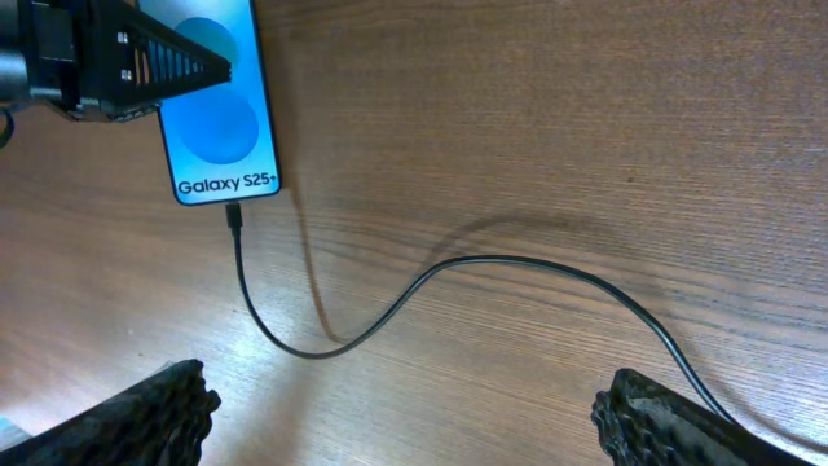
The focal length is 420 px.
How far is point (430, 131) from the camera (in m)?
0.27
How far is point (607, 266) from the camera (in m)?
0.23
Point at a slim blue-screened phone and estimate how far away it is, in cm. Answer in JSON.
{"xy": [220, 143], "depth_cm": 30.9}
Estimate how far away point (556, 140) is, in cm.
23.7
